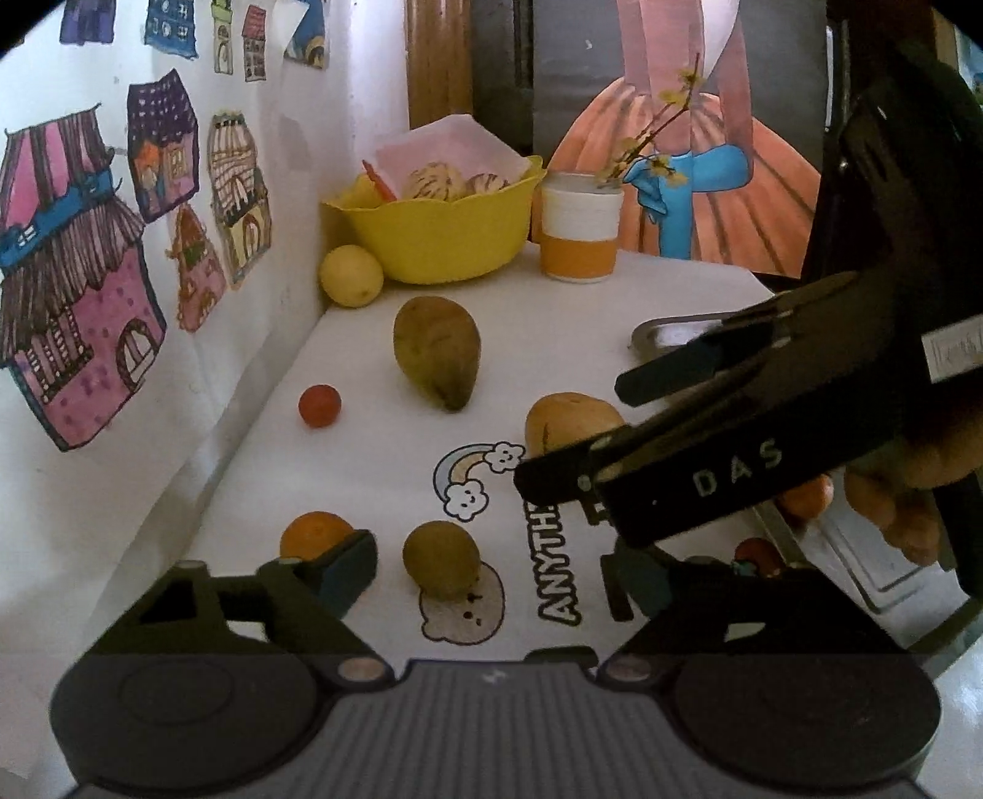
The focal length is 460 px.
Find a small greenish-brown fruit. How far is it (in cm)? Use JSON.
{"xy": [442, 558], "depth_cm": 15.3}
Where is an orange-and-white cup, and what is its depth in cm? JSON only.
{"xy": [582, 212], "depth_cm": 38.3}
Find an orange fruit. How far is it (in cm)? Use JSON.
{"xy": [312, 533], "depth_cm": 15.4}
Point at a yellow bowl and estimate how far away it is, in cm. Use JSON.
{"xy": [424, 242], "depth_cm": 35.9}
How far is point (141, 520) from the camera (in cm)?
13.2
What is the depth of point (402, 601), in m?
0.160
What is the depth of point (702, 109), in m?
0.586
